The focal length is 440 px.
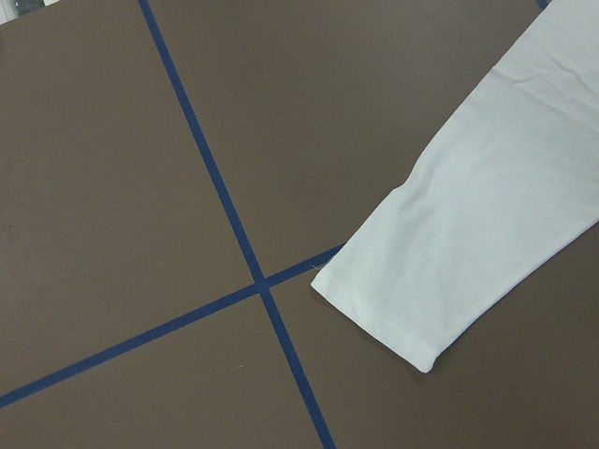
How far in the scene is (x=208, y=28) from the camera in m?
0.484

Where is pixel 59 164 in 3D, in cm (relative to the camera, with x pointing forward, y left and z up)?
(45.1, 25.0, 6.5)

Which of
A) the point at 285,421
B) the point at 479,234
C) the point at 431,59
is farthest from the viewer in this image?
the point at 431,59

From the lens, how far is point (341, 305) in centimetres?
40.4

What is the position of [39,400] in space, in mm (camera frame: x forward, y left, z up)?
(394, 237, -158)

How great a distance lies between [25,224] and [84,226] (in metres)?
0.061

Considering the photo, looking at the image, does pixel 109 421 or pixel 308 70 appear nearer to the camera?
pixel 109 421

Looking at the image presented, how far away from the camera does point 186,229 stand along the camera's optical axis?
429 millimetres

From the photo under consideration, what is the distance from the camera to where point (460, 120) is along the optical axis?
17.49 inches

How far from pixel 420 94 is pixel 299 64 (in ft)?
0.433

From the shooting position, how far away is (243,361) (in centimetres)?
39.6

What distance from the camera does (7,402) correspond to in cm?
39.5

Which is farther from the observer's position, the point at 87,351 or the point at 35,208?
the point at 35,208

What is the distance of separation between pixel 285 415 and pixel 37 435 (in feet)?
0.732

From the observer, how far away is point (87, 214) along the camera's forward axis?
0.436m

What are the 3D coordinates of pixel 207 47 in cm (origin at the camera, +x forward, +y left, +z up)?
(47.8, 10.2, 19.8)

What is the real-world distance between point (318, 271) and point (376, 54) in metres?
0.243

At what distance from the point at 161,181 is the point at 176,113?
76 millimetres

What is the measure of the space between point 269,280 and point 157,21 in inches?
12.58

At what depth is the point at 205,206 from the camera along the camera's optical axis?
434 millimetres

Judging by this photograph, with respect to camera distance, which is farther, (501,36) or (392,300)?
(501,36)

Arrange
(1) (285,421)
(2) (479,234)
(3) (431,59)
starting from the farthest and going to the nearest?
(3) (431,59) → (2) (479,234) → (1) (285,421)

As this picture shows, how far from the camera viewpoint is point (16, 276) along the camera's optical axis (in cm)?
42.4
